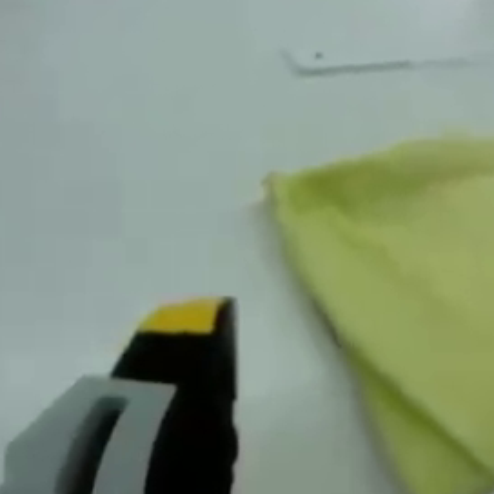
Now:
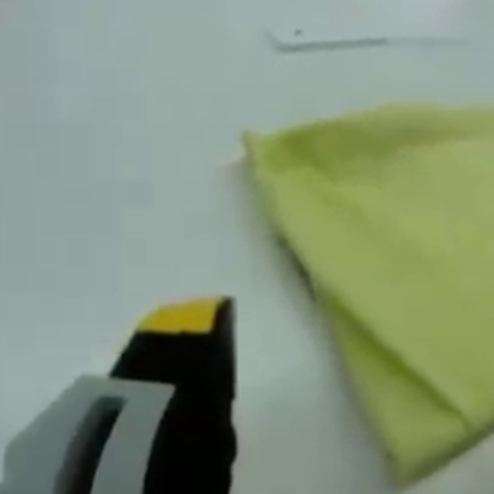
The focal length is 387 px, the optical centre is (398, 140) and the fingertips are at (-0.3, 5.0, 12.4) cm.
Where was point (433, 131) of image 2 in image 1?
[460, 167]
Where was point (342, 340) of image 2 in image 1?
[369, 396]
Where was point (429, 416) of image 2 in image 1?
[451, 466]
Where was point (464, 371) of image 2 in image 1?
[487, 418]
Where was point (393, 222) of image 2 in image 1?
[419, 266]
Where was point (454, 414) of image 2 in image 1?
[476, 464]
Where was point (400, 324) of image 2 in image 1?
[426, 376]
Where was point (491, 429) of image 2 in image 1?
out of view
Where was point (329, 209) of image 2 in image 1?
[353, 252]
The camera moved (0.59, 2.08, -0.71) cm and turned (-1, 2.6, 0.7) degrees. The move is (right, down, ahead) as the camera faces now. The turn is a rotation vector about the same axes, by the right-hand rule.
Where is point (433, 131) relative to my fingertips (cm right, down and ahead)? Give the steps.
In image 1: (460, 167)
Lens distortion: small
Without the rotation = (460, 167) rotated by (1, -2.6, -0.7) degrees = (442, 159)
Shift in y = 159 - 131 = 28 px
Pixels from centre = 159 - 140 = 19 px
Depth = (focal length × move down - pixels from centre × move ahead) / shift = (387 × 2.08 - 19 × (-0.71)) / 28 = (804.96 - (-13.49)) / 28 = 818.45 / 28 = 29.2 cm
Right of the camera = (x - centre x) × depth / focal length = (433 - 398) × 29.2 / 387 = 2.6 cm
Down from the camera = (y - centre y) × depth / focal length = (131 - 140) × 29.2 / 387 = -0.7 cm
From the fingertips = (right, down, depth) - fingertips = (2.6, -0.7, 29.2) - (-0.3, 5.0, 12.4) = (2.9, -5.7, 16.8) cm
Between the fingers? no
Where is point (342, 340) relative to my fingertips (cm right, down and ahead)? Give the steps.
In image 1: (369, 396)
Lens distortion: too large to triangulate
Estimated depth ≈ 15.4 cm
Right of the camera ≈ -2.5 cm
Down from the camera ≈ 8.9 cm
From the fingertips = (right, down, depth) - fingertips = (-2.5, 8.9, 15.4) - (-0.3, 5.0, 12.4) = (-2.2, 3.9, 3.0) cm
Between the fingers? no
